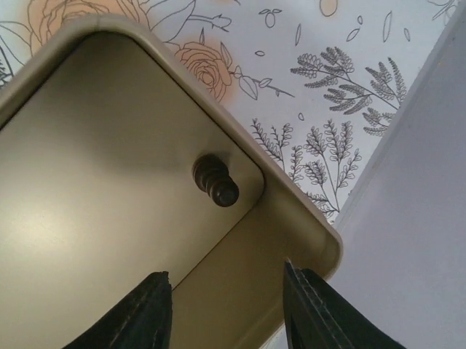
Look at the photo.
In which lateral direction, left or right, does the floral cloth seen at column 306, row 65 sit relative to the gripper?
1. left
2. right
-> 2
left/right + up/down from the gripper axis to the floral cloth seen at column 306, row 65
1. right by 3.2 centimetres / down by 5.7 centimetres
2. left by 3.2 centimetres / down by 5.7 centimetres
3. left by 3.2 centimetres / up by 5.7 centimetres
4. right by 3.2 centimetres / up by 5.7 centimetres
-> 4
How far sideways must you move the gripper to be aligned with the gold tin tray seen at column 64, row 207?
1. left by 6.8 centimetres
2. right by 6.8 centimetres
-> 1
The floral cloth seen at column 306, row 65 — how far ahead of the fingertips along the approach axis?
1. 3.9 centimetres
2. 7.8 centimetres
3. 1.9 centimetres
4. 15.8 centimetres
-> 2
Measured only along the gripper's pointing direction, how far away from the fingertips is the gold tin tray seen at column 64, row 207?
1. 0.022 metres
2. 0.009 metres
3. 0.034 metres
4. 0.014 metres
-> 3
